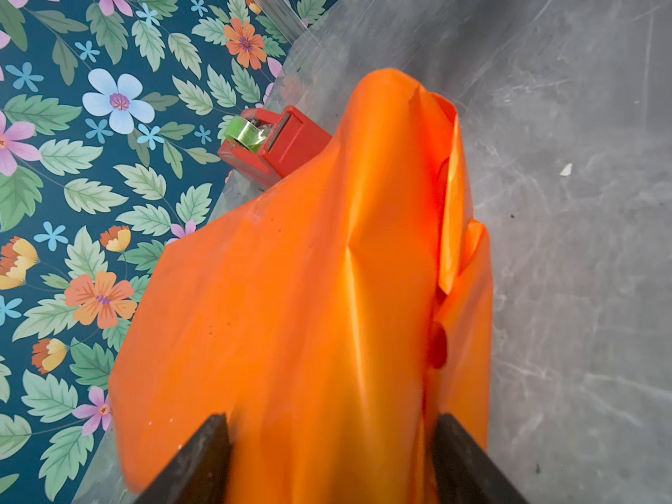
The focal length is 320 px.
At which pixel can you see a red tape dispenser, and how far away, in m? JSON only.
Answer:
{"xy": [271, 146], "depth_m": 0.243}

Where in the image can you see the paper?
(315,284)

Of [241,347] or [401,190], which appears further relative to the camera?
[241,347]

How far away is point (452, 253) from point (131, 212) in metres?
0.520

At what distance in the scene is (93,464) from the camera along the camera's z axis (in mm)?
384

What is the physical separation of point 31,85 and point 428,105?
561mm

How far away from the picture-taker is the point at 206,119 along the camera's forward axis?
0.562 metres

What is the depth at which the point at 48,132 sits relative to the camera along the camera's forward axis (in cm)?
42.4

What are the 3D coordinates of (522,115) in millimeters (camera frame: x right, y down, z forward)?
(103, -70, 176)

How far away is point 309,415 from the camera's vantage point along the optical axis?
76mm

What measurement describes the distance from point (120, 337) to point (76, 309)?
0.216ft

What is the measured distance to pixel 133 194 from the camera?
0.480 m

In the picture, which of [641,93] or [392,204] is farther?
[641,93]

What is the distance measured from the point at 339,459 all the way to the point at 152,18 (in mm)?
675

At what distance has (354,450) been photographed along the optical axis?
6.8cm

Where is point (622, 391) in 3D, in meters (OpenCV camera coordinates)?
(0.090, 0.041, 0.100)

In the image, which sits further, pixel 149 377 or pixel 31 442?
pixel 31 442

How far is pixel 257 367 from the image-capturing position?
4.17 inches

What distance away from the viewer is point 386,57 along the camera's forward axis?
332 mm
